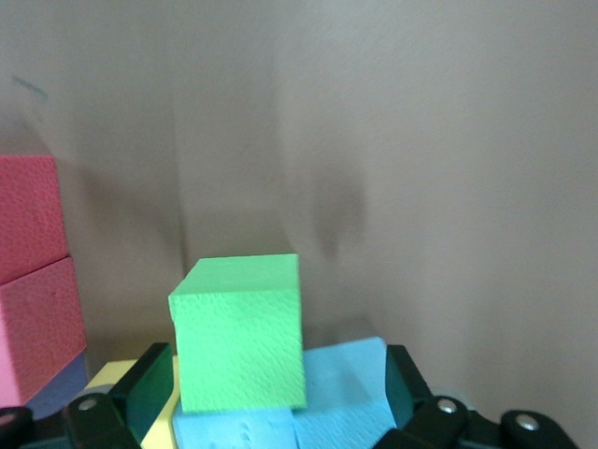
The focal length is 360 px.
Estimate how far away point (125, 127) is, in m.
0.205
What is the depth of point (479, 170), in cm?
21.6
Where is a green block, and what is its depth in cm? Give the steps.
Pixel: (235, 306)
Endpoints: (177, 337), (300, 330)
Span in pixels = √((300 − 177)² + (337 − 330)²) = 123 px
Physical span ≈ 5.4 cm
Distance from the camera = focal length × physical span ÷ span in pixels = 360 × 5.4 ÷ 123 = 15.8 cm
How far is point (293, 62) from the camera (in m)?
0.202
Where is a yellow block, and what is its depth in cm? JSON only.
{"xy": [161, 435], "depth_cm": 17.3}
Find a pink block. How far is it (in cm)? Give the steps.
Pixel: (42, 332)
Endpoints: (42, 268), (42, 387)
Span in pixels = 387 − 268 = 119 px
Physical span ≈ 6.3 cm
Distance from the camera = focal length × physical span ÷ span in pixels = 360 × 6.3 ÷ 119 = 19.1 cm
